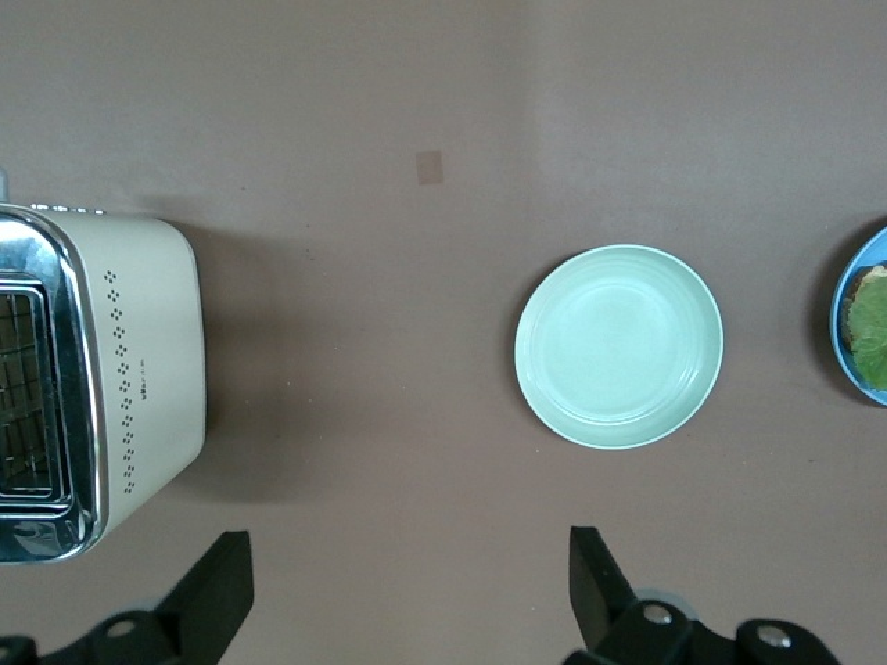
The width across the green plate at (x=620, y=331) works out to 197 millimeters.
